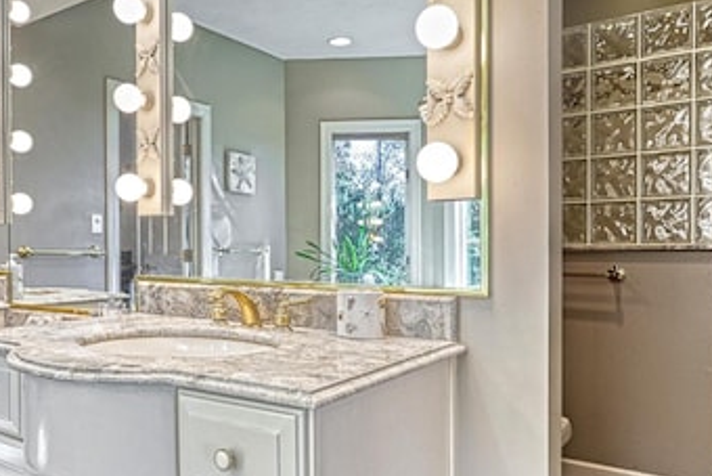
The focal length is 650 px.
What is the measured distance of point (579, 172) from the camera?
3066 mm

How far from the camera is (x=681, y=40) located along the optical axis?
2807 mm

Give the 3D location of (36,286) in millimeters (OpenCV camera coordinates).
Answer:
(-1203, 181, 2325)

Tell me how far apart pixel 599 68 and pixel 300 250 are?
1940 mm

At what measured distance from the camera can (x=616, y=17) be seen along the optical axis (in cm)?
313

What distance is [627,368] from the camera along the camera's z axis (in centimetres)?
296

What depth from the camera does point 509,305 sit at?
4.58 ft

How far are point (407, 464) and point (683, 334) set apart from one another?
2.02 metres

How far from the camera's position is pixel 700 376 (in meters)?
2.80

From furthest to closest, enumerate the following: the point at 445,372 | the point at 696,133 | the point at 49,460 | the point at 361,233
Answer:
the point at 696,133, the point at 361,233, the point at 445,372, the point at 49,460

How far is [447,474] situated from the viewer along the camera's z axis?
141 cm

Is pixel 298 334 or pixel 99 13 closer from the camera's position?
pixel 298 334

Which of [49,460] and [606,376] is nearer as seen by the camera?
[49,460]

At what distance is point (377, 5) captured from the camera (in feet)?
5.27

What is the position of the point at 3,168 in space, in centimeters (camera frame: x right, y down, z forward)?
(-135, -27, 237)

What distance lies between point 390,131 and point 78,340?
895 millimetres

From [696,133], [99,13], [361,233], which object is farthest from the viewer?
[696,133]

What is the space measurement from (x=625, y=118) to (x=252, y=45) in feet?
5.98

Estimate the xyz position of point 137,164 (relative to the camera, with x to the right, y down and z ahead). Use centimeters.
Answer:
(-68, -23, 196)

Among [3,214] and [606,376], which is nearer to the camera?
[3,214]

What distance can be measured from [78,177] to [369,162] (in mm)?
1136

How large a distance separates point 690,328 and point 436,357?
1929mm

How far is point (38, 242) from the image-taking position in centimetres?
232
